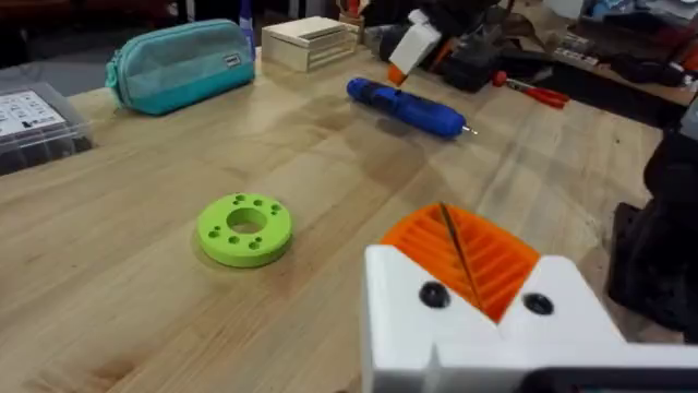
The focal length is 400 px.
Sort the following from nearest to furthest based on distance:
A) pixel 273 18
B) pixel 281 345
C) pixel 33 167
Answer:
pixel 281 345 → pixel 33 167 → pixel 273 18

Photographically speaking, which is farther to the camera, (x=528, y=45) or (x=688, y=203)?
(x=528, y=45)

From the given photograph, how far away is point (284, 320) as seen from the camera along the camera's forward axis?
1.069ft

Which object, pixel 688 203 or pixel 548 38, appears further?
pixel 548 38

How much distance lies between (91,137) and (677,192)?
2.047 ft

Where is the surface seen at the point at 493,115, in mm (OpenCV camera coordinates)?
(272, -157, 731)

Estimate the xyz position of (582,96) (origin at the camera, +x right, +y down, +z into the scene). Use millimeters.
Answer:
(762, -334, 1277)

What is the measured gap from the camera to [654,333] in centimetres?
37.6

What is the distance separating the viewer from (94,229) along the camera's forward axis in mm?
371

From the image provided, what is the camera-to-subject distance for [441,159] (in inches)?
22.62

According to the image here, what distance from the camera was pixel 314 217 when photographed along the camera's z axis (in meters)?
0.433

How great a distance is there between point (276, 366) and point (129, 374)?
0.100 m

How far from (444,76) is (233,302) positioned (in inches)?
26.39

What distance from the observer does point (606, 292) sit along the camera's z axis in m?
0.412

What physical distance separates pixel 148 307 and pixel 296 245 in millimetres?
139

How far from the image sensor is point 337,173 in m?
0.506

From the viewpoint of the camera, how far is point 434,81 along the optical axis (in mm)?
825

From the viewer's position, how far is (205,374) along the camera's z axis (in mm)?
282

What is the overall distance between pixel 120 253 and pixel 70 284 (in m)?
0.044

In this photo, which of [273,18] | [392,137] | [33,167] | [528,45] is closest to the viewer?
[33,167]

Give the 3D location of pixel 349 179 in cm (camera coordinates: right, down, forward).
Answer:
(0.5, -2.6, 49.9)

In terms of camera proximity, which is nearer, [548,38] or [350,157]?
[350,157]

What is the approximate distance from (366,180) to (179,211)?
0.222 metres
